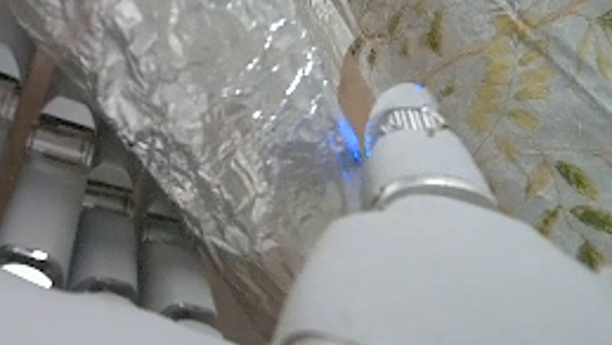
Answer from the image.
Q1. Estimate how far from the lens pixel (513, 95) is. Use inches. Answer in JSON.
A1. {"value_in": 22.3}

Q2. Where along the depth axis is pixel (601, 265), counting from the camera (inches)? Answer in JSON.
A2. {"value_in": 19.0}

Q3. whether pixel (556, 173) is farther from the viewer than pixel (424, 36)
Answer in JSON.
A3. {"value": false}

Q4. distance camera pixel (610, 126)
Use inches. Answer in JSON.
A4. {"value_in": 19.7}

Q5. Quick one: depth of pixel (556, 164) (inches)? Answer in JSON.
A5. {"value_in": 20.6}

